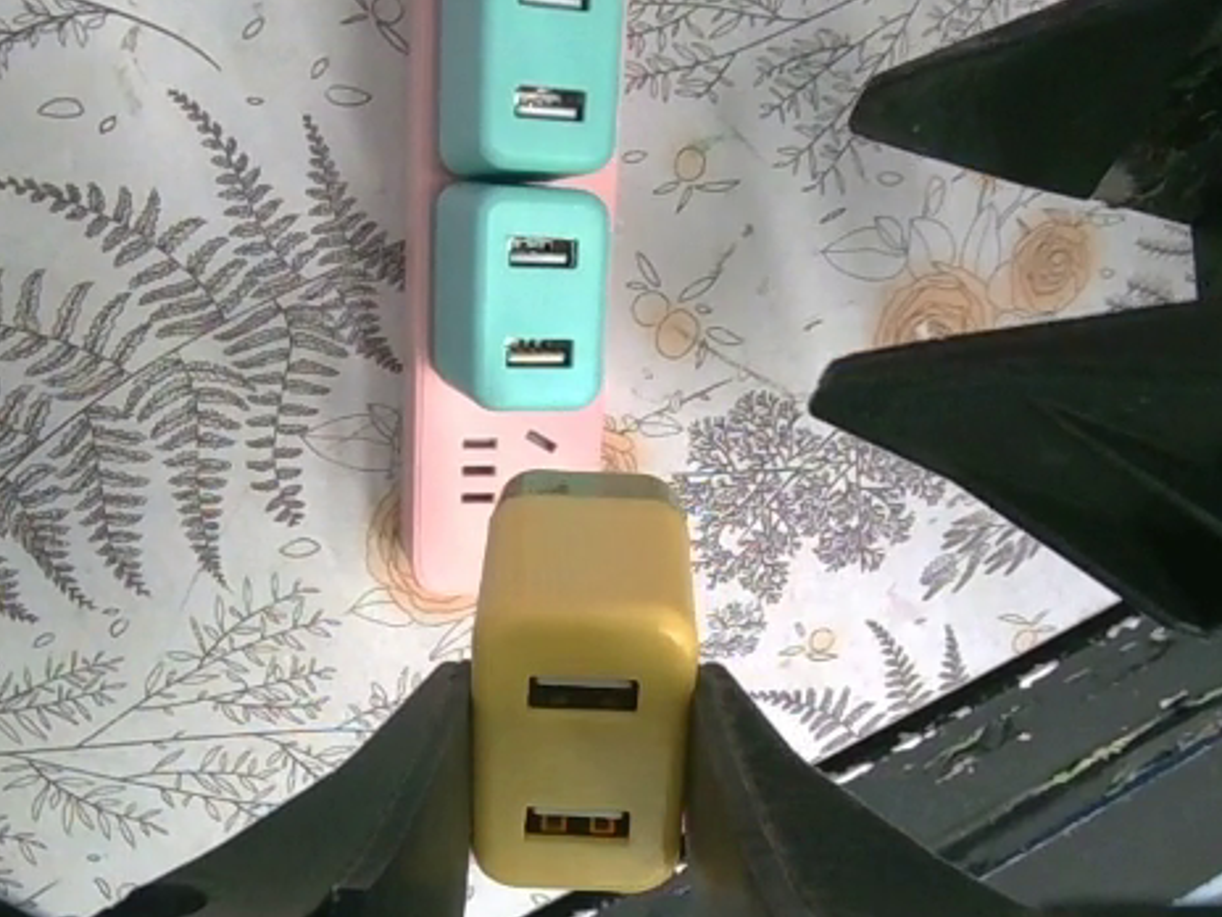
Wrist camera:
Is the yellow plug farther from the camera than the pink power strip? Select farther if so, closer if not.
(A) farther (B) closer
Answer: B
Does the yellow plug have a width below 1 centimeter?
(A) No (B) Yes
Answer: A
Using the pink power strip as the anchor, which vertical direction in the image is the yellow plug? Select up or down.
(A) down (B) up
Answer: A
